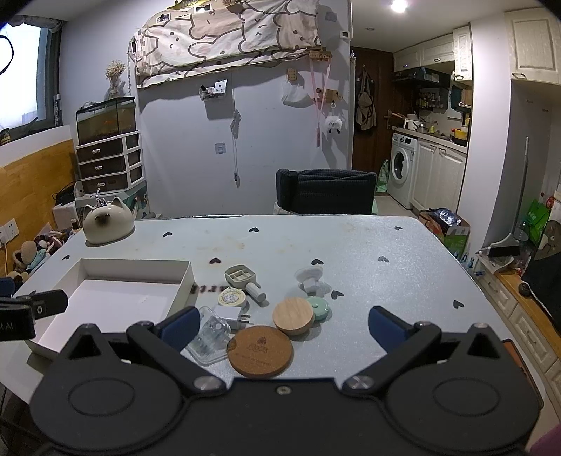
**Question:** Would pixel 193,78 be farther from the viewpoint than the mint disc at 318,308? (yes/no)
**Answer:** yes

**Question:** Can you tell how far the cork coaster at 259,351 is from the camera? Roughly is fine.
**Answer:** Maybe 36 cm.

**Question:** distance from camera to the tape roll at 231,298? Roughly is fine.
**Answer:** Roughly 45 cm from the viewpoint.

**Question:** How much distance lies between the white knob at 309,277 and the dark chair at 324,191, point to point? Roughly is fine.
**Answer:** My estimate is 50 cm.

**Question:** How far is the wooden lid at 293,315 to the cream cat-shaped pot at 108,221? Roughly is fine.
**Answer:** Around 61 cm, point to point.

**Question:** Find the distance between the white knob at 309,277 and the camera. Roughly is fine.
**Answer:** The white knob at 309,277 sits about 49 cm away.

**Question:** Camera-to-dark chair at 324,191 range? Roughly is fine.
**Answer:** Somewhere near 91 cm.

